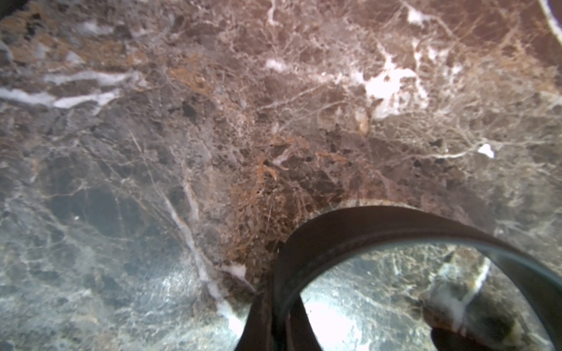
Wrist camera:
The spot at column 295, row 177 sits 0.093 m from the camera.
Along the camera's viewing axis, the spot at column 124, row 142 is 0.085 m out.
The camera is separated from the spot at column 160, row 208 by 0.088 m.
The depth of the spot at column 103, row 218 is 0.085 m.
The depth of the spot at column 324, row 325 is 0.099 m.
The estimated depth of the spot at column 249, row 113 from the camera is 0.089 m.
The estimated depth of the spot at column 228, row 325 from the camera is 0.093 m.
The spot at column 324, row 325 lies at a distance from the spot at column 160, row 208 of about 0.095 m.
